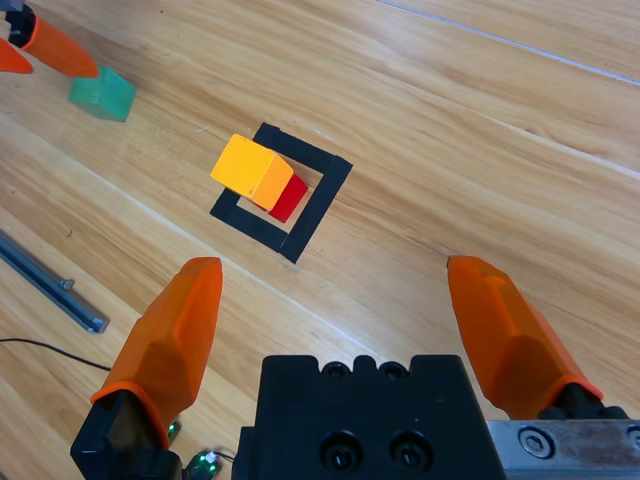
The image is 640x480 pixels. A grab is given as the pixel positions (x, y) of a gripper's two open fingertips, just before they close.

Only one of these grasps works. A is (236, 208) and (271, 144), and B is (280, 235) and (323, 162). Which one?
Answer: A

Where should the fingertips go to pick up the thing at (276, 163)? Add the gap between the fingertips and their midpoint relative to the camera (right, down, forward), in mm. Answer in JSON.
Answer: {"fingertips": [[239, 212], [286, 150]], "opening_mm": 62, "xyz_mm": [-45, -53, 312]}

